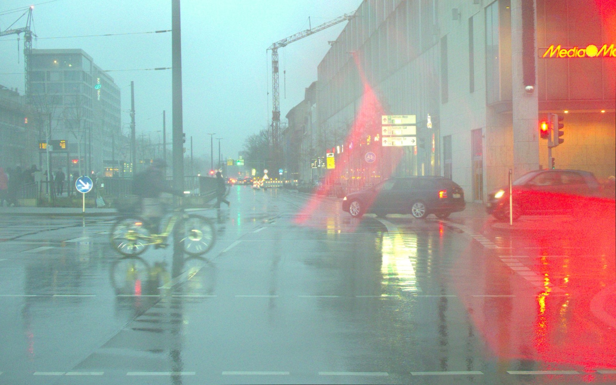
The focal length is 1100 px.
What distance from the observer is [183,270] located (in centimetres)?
1880

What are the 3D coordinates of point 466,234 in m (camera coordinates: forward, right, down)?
(56.45, 8.21, 2.36)

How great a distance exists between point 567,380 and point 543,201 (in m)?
25.2

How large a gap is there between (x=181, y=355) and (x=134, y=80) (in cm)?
3126

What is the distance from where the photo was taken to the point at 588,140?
5102cm

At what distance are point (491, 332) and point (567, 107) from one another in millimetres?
13179

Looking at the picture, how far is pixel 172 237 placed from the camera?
18688mm

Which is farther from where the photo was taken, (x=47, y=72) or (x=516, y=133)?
(x=516, y=133)

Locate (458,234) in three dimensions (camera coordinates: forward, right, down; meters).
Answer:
(56.52, 7.86, 2.36)

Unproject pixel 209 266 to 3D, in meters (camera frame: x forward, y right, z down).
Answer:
(18.79, -1.66, 1.32)

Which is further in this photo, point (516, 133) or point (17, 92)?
point (516, 133)

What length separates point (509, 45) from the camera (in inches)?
1899

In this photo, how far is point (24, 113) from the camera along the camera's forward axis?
38888 mm

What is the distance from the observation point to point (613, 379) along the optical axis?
26.9 ft

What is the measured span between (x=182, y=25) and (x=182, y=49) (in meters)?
0.99

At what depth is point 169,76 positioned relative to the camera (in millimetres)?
39579

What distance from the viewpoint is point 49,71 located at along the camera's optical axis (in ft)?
128

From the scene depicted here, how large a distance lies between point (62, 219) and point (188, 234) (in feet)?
70.5

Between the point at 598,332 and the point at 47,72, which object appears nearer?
the point at 598,332

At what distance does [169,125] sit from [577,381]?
3248cm

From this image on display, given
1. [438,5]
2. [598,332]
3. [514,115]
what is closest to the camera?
[598,332]

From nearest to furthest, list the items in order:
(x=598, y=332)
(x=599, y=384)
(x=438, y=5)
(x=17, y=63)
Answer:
(x=599, y=384) → (x=598, y=332) → (x=17, y=63) → (x=438, y=5)

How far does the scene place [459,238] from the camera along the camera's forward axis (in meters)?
56.5
